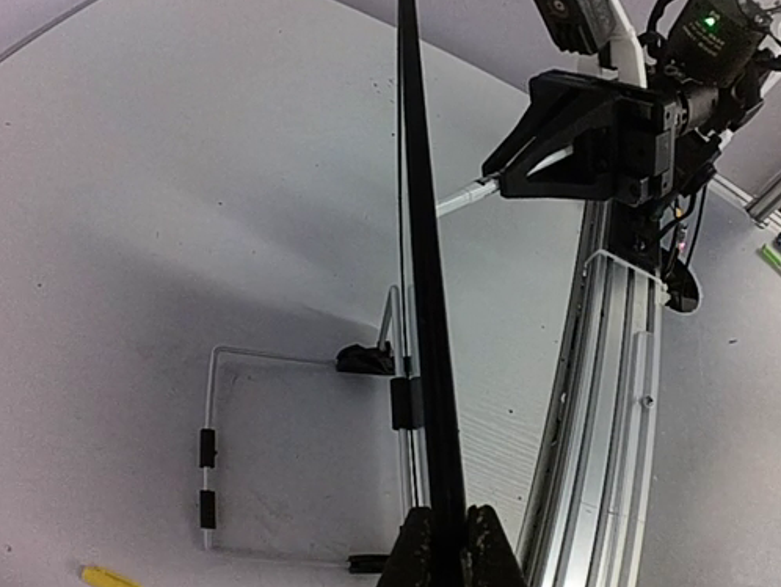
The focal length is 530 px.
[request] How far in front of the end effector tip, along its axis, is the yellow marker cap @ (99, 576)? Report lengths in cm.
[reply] 6.8 cm
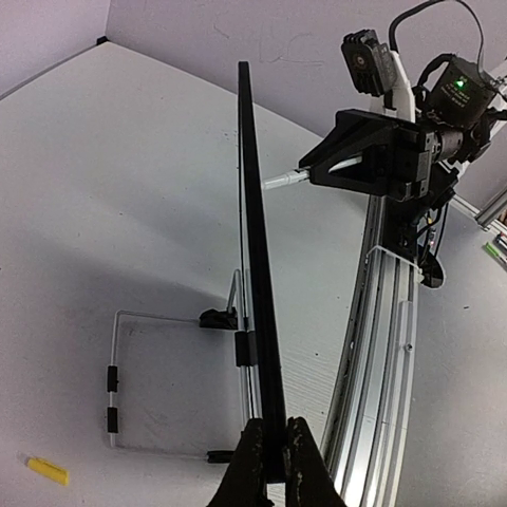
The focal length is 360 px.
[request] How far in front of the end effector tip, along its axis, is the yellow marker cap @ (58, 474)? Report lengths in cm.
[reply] 6.8 cm
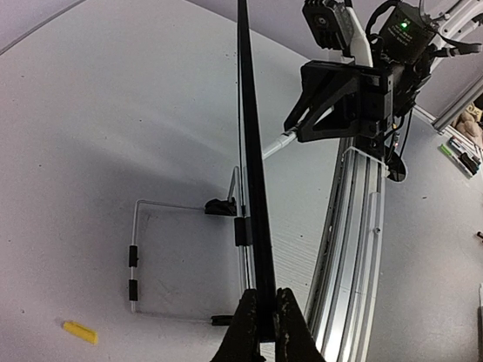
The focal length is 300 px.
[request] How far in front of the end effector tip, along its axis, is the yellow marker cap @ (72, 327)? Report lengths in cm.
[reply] 6.9 cm
